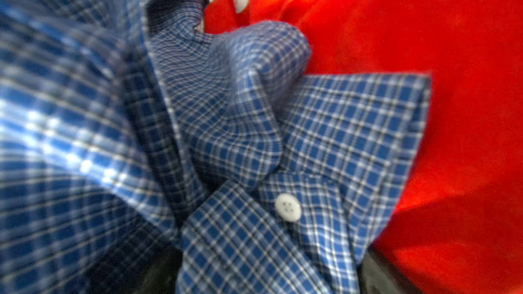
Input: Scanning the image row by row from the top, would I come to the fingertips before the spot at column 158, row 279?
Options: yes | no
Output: yes
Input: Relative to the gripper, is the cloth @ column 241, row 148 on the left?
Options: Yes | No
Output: Yes
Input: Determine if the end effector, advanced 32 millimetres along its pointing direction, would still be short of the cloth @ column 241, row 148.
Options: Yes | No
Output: No
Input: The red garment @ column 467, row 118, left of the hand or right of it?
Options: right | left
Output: right
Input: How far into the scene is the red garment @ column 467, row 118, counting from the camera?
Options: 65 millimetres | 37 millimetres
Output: 65 millimetres
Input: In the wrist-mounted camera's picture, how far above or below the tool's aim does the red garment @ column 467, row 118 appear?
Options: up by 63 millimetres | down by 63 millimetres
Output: up by 63 millimetres
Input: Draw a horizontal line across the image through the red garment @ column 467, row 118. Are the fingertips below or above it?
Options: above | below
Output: below
